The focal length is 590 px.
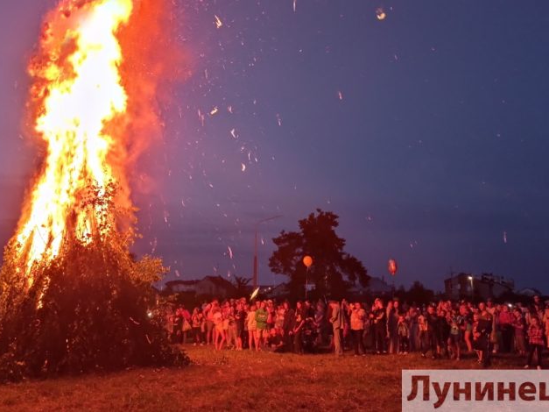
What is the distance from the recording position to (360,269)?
164 feet

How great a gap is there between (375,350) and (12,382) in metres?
12.0

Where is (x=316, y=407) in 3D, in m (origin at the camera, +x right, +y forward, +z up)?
(0.79, 11.01, -3.77)

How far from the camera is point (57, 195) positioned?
16586 millimetres

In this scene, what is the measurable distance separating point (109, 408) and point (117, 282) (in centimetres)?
531

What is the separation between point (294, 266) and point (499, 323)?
30.8m

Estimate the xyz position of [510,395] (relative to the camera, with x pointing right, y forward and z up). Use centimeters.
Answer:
(492, 1234, -395)

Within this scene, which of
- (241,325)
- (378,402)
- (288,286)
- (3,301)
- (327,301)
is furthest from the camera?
(288,286)

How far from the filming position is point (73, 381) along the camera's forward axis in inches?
531

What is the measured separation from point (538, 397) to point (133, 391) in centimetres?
842

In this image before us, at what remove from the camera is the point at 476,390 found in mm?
12965

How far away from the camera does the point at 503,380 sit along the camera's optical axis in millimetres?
14218

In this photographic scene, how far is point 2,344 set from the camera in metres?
14.5

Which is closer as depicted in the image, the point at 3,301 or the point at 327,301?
the point at 3,301

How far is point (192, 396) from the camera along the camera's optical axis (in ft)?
38.9

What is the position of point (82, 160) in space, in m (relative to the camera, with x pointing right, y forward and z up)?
(-5.49, 16.65, 1.29)

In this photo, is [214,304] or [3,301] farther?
[214,304]

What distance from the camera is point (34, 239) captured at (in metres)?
16.6

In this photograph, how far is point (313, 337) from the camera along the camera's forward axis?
21464 mm

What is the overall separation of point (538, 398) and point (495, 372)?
3.30 meters

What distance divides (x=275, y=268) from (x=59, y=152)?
3661 cm

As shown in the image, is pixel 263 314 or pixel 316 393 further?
pixel 263 314

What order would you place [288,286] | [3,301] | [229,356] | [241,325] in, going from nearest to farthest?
[3,301] < [229,356] < [241,325] < [288,286]
